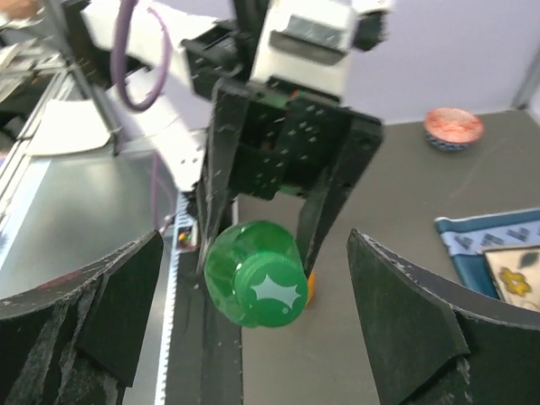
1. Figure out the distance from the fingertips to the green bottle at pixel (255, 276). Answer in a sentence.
Measured from the fingertips, the green bottle at pixel (255, 276) is 1.6 centimetres away.
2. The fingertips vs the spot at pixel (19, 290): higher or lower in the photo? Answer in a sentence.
The fingertips are higher in the photo.
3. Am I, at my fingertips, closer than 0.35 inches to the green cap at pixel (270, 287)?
No
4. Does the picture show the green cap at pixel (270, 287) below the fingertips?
Yes.
